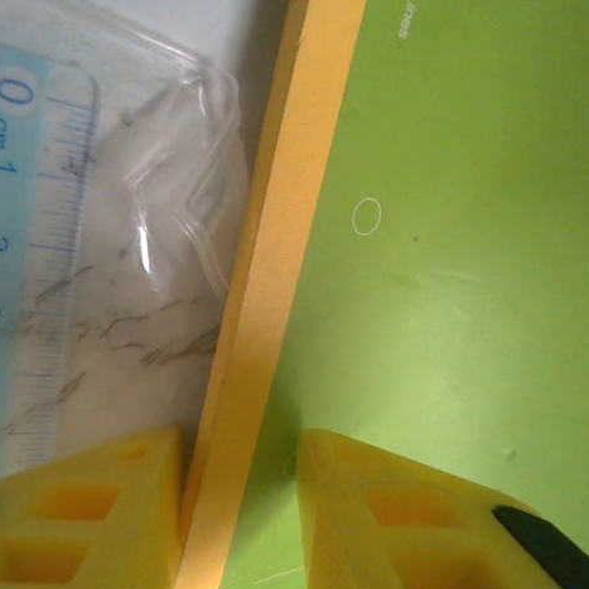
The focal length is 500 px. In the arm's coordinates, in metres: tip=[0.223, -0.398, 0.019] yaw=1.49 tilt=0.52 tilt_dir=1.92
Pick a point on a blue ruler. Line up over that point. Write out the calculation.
Blue ruler: at (24, 278)
Going straight down, the gripper lands at: (244, 486)
Error right in the image ≈ -0.034 m
Error up in the image ≈ 0.042 m
Image right, in the arm's axes = (cos(yaw), sin(yaw)) = (cos(1.49), sin(1.49)) = (0.081, 0.997)
Image up, in the arm's axes = (-sin(yaw), cos(yaw)) = (-0.997, 0.081)
Move = error right × image right + error up × image up = -0.034 × (0.081, 0.997) + 0.042 × (-0.997, 0.081) = (-0.045, -0.030) m
Goal = tip + move = (0.223, -0.398) + (-0.045, -0.030) = (0.178, -0.428) m
Distance to move = √((-0.045)² + (-0.030)²) = 0.054 m
Lined up before moving (within 0.02 m)? 0.054 ≥ 0.02, so no
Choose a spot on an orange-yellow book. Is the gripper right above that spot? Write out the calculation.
Orange-yellow book: at (251, 315)
Going straight down, the gripper lands at: (244, 486)
Error right in the image ≈ -0.003 m
Error up in the image ≈ 0.036 m
Image right, in the arm's axes = (cos(yaw), sin(yaw)) = (cos(1.49), sin(1.49)) = (0.081, 0.997)
Image up, in the arm's axes = (-sin(yaw), cos(yaw)) = (-0.997, 0.081)
Move = error right × image right + error up × image up = -0.003 × (0.081, 0.997) + 0.036 × (-0.997, 0.081) = (-0.036, 0.000) m
Goal = tip + move = (0.223, -0.398) + (-0.036, 0.000) = (0.187, -0.398) m
Distance to move = √((-0.036)² + 0.000²) = 0.036 m
Lined up (within 0.02 m)? 0.036 ≥ 0.02, so no
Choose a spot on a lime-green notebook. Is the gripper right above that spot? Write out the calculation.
Lime-green notebook: at (466, 278)
Going straight down, the gripper lands at: (244, 486)
Error right in the image ≈ 0.047 m
Error up in the image ≈ 0.037 m
Image right, in the arm's axes = (cos(yaw), sin(yaw)) = (cos(1.49), sin(1.49)) = (0.081, 0.997)
Image up, in the arm's axes = (-sin(yaw), cos(yaw)) = (-0.997, 0.081)
Move = error right × image right + error up × image up = 0.047 × (0.081, 0.997) + 0.037 × (-0.997, 0.081) = (-0.033, 0.050) m
Goal = tip + move = (0.223, -0.398) + (-0.033, 0.050) = (0.190, -0.348) m
Distance to move = √((-0.033)² + 0.050²) = 0.060 m
Lined up (within 0.02 m)? 0.060 ≥ 0.02, so no
